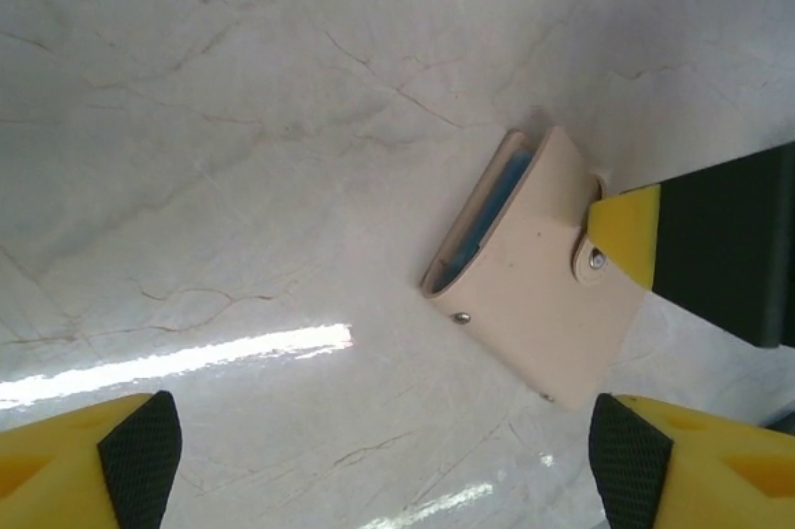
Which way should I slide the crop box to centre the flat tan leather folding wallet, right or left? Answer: Right.
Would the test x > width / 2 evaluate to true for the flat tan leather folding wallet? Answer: Yes.
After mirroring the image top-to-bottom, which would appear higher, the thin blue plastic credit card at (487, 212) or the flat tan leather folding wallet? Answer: The flat tan leather folding wallet.
